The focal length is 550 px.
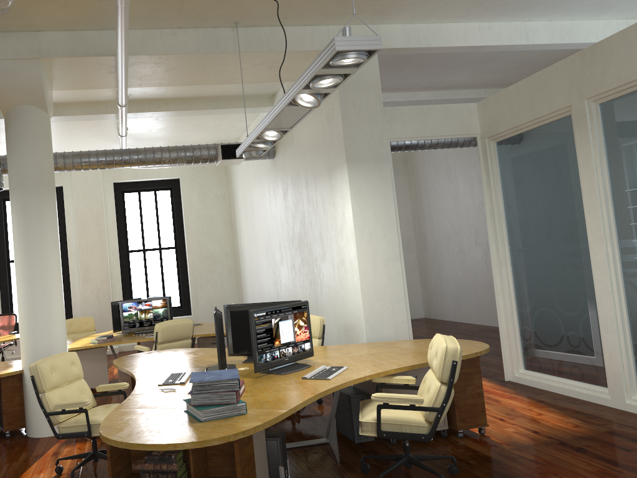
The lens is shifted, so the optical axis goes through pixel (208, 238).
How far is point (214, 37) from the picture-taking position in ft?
20.9

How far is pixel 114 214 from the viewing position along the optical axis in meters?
12.9

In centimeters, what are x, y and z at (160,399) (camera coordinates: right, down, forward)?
(-35, 117, 403)

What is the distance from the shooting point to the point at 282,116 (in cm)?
470

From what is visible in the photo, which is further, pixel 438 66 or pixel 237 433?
pixel 438 66

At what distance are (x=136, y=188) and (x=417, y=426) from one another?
10295 mm

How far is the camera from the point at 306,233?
8.11 metres

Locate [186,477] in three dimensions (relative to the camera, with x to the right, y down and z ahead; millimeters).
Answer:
(-134, 1452, 3366)

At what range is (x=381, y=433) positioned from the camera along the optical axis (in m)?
3.78

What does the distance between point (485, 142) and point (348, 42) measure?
13.9ft

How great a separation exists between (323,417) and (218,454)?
8.93 feet

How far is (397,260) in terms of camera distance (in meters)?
6.52

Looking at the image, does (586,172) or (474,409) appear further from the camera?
(586,172)

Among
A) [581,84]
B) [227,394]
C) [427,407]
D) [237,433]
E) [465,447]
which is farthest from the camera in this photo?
[581,84]

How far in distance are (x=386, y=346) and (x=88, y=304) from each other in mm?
8296

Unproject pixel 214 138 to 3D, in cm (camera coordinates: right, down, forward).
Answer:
(13, -213, 1168)

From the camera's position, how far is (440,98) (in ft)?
31.9

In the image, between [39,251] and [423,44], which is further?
[423,44]

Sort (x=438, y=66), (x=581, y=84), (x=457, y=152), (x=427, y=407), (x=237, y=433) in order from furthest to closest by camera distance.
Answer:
(x=457, y=152)
(x=438, y=66)
(x=581, y=84)
(x=427, y=407)
(x=237, y=433)

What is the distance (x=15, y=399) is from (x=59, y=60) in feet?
12.6

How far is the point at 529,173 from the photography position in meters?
6.17

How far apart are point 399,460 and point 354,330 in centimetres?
278

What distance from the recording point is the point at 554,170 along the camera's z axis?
5.81 metres
